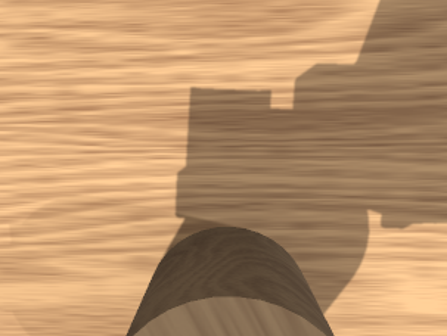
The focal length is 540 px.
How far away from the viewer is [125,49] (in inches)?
7.47

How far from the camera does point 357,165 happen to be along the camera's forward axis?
19.4cm

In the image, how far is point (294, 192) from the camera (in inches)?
7.66

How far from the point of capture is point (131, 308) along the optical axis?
0.20m

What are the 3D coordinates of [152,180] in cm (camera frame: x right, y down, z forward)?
(-2.6, 0.5, 19.4)

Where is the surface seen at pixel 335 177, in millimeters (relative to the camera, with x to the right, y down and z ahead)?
(39, 3, 194)

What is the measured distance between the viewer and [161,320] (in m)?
0.12

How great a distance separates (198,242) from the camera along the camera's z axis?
0.584ft

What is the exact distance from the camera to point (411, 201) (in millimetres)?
195

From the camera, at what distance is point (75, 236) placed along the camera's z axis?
0.643 ft

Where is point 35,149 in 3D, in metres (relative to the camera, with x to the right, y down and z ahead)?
(-0.069, -0.007, 0.193)

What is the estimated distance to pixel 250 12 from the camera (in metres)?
0.19
